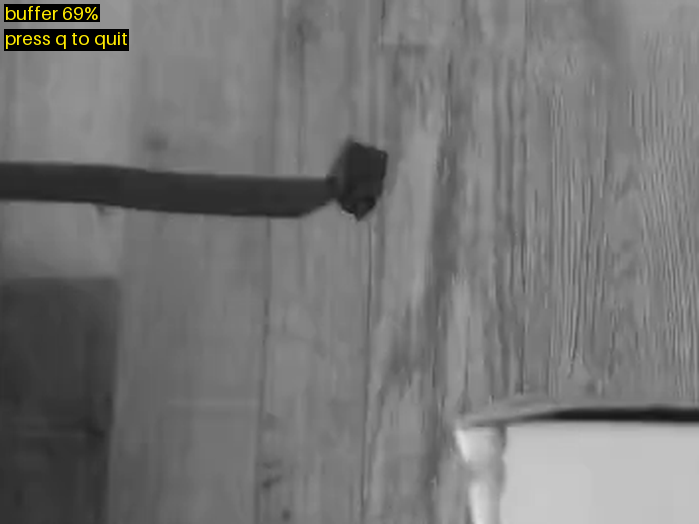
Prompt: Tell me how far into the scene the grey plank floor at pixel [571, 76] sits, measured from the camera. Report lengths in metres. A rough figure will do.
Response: Close to 0.54 metres.

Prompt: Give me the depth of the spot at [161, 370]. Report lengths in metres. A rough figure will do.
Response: I'd say 0.55 metres.

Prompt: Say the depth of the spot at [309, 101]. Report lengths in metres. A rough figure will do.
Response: Estimated at 0.56 metres.

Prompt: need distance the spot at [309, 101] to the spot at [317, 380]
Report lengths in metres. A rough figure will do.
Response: About 0.13 metres, straight-line.

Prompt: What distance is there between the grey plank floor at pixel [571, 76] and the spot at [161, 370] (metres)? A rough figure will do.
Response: Around 0.23 metres.

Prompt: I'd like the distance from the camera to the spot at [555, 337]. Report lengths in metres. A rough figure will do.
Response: About 0.53 metres from the camera.

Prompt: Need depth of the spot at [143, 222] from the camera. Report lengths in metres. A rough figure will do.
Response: 0.56 metres.

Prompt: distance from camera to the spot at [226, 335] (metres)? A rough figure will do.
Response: Its depth is about 0.55 metres.

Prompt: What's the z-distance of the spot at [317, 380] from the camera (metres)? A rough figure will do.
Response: Somewhere near 0.54 metres.

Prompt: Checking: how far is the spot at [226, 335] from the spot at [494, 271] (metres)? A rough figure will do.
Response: roughly 0.12 metres

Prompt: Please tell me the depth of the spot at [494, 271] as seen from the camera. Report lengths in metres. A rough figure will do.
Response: The spot at [494, 271] sits about 0.53 metres away.

